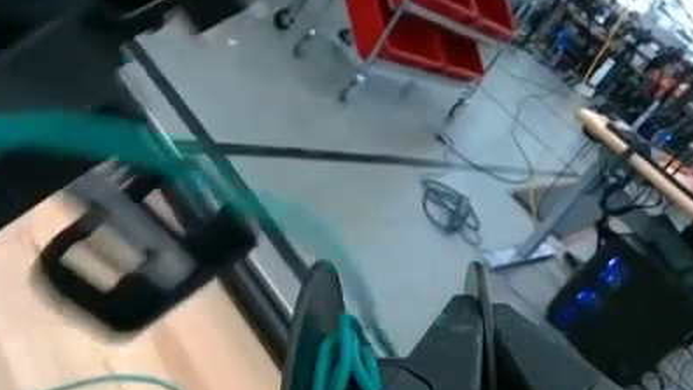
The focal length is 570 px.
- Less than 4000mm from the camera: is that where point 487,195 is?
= yes
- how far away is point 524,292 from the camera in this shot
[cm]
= 236.3
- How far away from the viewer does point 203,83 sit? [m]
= 2.385
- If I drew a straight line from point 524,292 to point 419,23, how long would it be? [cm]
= 160.3
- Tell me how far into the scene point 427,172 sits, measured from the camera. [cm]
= 288.4
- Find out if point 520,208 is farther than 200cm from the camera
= yes
